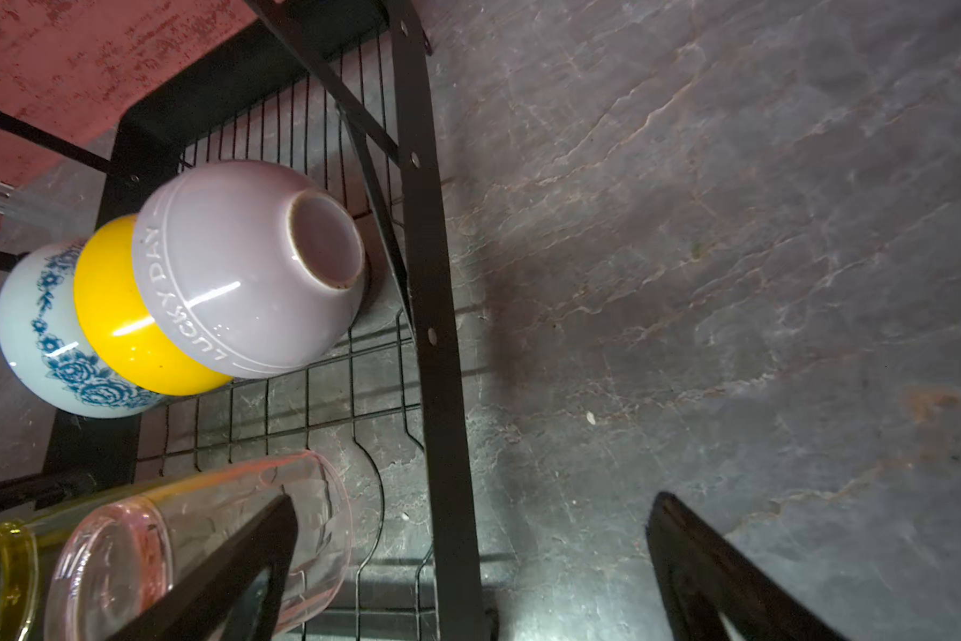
To withdraw sideways from the blue-white bowl located at column 53, row 360, should the gripper move to the left or to the right?
Right
From the camera's view, does the yellow bowl located at column 125, row 336 sit left or right of the gripper?
Left
